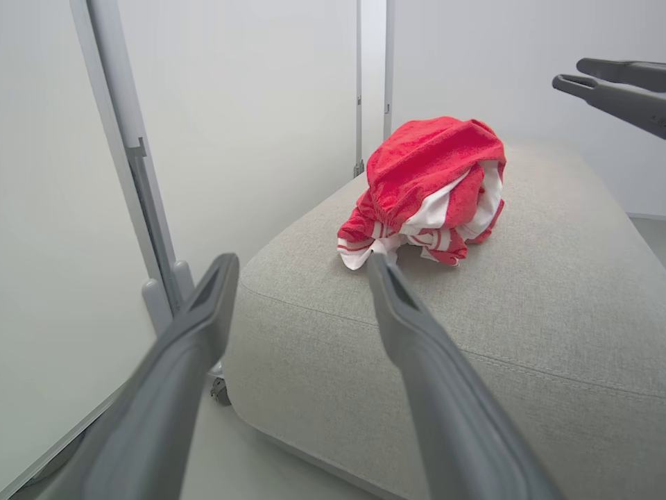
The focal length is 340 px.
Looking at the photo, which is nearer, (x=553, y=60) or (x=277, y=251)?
(x=277, y=251)

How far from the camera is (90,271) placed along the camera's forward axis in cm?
52.7

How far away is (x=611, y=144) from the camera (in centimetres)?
110.3

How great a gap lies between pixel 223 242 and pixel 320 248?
0.426m

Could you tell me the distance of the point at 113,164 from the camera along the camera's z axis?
0.534 m

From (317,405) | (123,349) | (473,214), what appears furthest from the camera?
(123,349)

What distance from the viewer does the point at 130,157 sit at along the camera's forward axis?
56.3cm

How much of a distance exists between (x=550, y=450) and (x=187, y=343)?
34.0 centimetres

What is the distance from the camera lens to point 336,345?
36.8 centimetres

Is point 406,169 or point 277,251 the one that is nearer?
point 406,169

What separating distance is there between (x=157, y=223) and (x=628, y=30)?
1.369 meters

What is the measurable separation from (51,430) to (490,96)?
4.808ft

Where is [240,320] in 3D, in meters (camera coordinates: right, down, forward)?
(-0.118, 0.090, 0.431)

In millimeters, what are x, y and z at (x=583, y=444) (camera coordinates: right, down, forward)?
(203, 158, 278)

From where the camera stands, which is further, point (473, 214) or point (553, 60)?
point (553, 60)

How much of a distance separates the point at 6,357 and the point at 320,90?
1.055m

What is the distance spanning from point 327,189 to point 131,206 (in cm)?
82.5

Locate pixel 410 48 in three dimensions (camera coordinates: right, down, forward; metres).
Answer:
(0.290, -0.750, 1.241)

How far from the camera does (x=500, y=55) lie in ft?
3.647

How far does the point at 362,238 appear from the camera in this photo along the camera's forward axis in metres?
0.399

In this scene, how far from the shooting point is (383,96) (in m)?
1.378

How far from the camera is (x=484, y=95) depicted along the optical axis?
1191 mm

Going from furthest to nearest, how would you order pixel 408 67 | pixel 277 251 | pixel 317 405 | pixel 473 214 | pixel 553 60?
pixel 408 67 > pixel 553 60 > pixel 277 251 > pixel 317 405 > pixel 473 214
